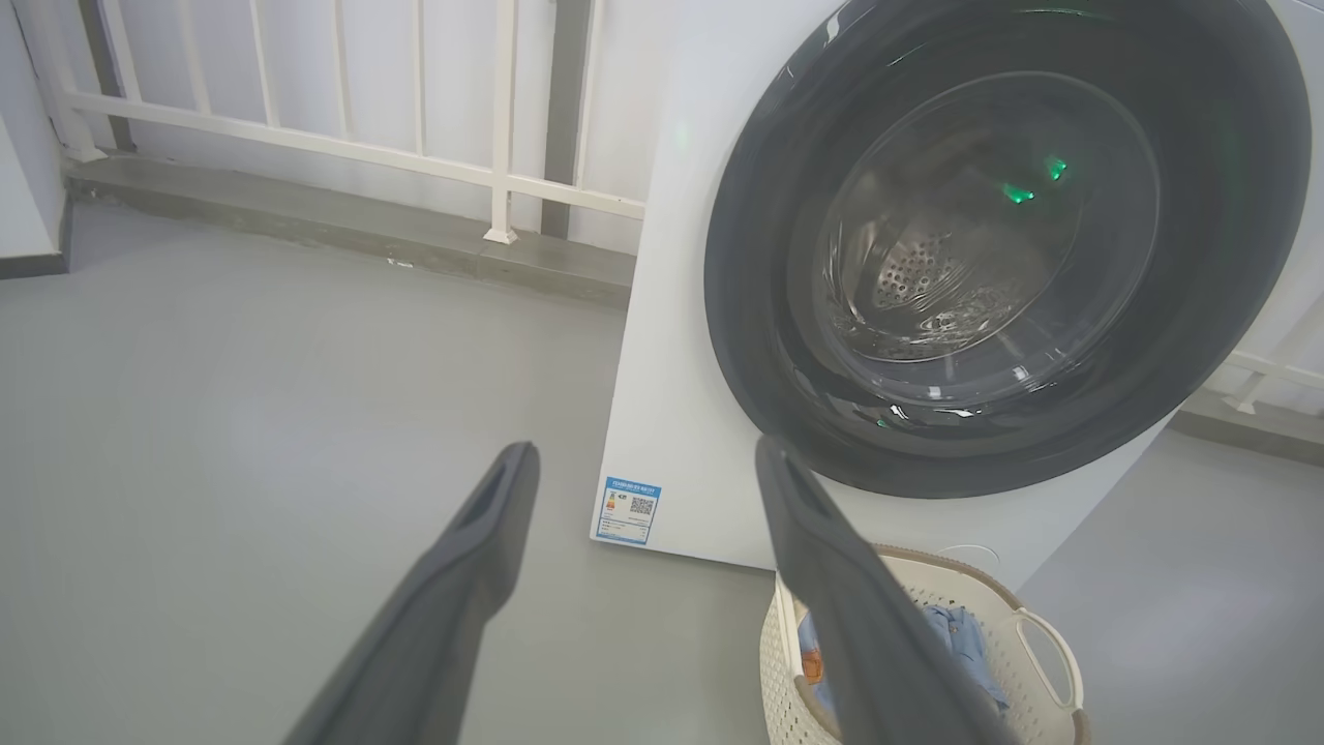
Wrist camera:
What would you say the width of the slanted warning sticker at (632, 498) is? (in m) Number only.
0.063
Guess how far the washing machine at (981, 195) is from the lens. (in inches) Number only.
17.7
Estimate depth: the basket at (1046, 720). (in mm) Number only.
483
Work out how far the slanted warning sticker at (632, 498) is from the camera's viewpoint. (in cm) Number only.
60.8
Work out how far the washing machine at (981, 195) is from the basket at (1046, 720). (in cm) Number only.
50.9
